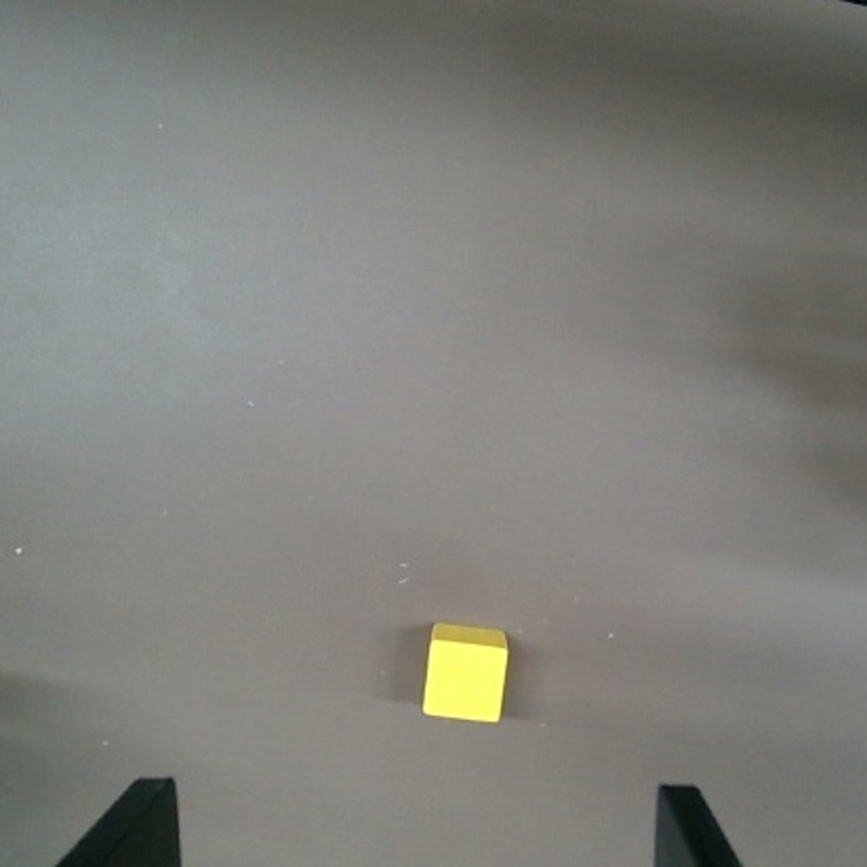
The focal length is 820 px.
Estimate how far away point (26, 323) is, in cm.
53.9
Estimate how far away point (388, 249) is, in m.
0.536
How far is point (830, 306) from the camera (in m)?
0.543
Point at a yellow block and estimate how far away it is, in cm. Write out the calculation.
Position in the image: (466, 661)
Edge pixels: (461, 719), (471, 627)
Size in the image = sqrt((471 - 461)^2 + (719 - 627)^2) = 93 px
Actual size ≈ 5.9 cm
Distance = focal length * actual size / size in the image = 820 * 5.9 / 93 = 52.0 cm
